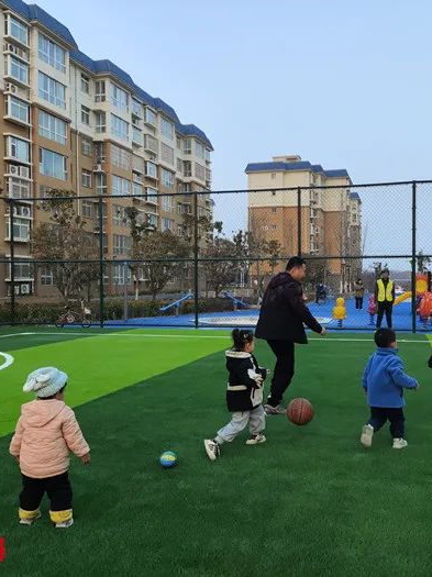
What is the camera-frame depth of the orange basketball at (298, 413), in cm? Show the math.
Opposite edges: (300, 397), (300, 425)
Actual size across the line of sight: about 30.2 cm
Size in the image = 425 - 397 = 28 px
Focal length: about 560 px
Distance from the camera = focal length * actual size / size in the image = 560 * 30.2 / 28 = 604.0 cm
